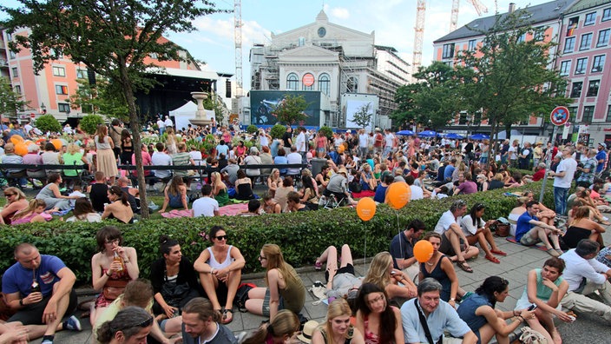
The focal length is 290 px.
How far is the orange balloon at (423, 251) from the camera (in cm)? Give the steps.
Endpoints: (423, 239), (423, 262)
Actual size ≈ 31.0 cm
Size in the image = 262 - 239 = 23 px
Distance = focal length * actual size / size in the image = 290 * 31.0 / 23 = 390.9 cm
